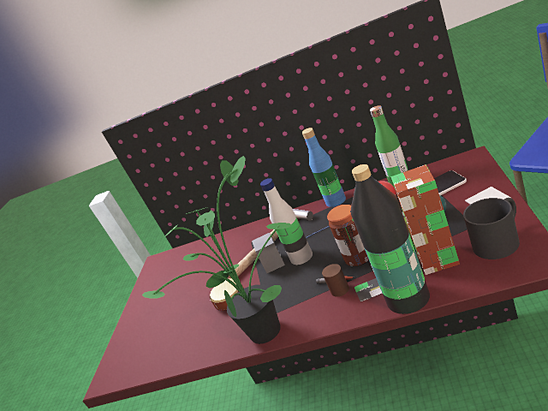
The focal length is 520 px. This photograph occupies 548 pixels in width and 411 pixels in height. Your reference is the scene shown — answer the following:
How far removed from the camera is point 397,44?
148.9 cm

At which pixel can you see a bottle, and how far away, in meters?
(290, 235), 1.257 meters

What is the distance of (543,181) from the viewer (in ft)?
8.537

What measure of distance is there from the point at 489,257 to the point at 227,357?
583 mm

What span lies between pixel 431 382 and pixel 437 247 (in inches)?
40.88

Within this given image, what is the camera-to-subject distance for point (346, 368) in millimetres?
2103

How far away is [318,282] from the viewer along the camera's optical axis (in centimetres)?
119.7

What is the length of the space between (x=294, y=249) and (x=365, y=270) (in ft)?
0.616

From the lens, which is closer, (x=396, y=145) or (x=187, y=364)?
(x=187, y=364)

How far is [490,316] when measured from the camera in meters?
1.974

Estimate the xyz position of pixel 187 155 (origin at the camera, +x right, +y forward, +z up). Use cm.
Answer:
(-28.2, 170.2, 16.4)

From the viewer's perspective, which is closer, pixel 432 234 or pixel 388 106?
pixel 432 234

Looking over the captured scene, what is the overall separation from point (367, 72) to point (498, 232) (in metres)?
0.707

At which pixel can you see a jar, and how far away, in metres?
(347,235), 1.153 metres

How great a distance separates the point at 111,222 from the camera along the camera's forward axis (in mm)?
2413

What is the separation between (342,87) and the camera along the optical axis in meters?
1.562

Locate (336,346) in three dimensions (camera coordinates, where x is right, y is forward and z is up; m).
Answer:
(0.250, 2.094, -0.568)

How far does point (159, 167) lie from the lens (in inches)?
68.09

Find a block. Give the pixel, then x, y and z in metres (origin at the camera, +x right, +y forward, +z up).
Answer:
(269, 253), at (-0.012, 1.300, -0.121)

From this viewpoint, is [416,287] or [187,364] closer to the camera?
[416,287]
